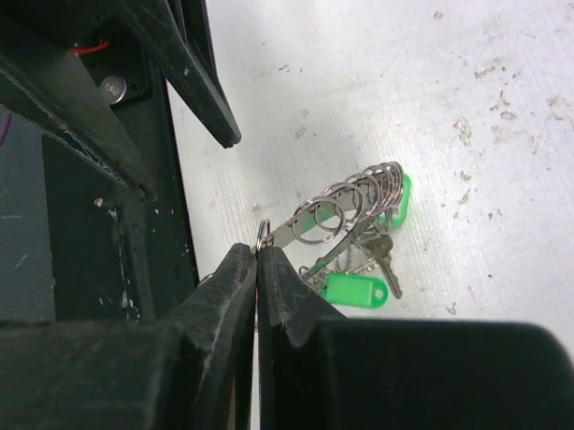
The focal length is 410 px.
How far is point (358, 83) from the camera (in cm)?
32.9
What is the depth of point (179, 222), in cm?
34.4
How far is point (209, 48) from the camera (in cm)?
15.7
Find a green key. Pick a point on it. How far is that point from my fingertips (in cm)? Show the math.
Where the fingertips would meet: at (256, 254), depth: about 14.9 cm
Green key: at (351, 290), depth: about 29.5 cm
Ahead = object depth - fingertip depth = 29.5 - 14.9 = 14.6 cm
Right of the fingertips: about 6.6 cm
Down from the fingertips: about 4.4 cm
Distance = sqrt(ahead^2 + right^2 + down^2) = sqrt(14.6^2 + 6.6^2 + 4.4^2) = 16.6 cm
